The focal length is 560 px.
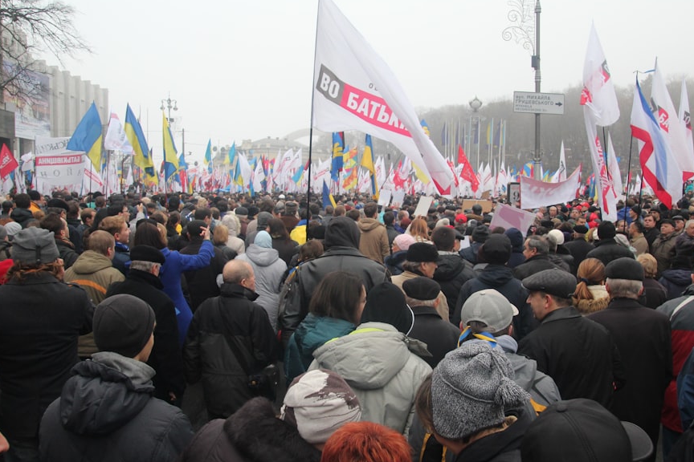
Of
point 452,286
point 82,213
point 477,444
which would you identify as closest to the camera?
point 477,444

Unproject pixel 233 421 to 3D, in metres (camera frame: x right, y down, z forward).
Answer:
(-0.40, 0.68, 1.99)

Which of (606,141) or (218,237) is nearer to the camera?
(218,237)

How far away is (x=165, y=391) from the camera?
163 inches

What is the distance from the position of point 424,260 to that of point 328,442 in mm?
2920

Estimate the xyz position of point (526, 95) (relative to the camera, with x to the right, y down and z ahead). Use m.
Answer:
(4.73, -3.56, 14.63)

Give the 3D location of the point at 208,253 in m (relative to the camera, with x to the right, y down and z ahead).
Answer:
(-1.40, 0.23, 5.69)

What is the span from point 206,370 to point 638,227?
7450 mm

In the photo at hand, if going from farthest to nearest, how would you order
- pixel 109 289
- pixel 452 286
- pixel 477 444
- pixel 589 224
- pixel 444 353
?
pixel 589 224, pixel 452 286, pixel 109 289, pixel 444 353, pixel 477 444

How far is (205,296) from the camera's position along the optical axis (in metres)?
6.49

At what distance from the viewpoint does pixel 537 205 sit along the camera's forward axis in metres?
9.92

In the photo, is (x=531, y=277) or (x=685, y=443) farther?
(x=531, y=277)

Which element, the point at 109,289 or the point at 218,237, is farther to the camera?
the point at 218,237

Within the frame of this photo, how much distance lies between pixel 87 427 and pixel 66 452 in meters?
0.22

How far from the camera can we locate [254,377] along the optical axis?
4.07m

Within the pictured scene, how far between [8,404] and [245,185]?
81.9 feet

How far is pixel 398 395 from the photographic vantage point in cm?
262

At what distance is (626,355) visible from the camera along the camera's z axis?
12.4 feet

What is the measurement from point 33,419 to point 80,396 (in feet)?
4.95

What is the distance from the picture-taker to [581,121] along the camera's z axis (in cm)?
7835

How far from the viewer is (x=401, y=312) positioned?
3265 millimetres

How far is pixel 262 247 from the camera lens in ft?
19.6

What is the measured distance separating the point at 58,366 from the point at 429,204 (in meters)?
6.86
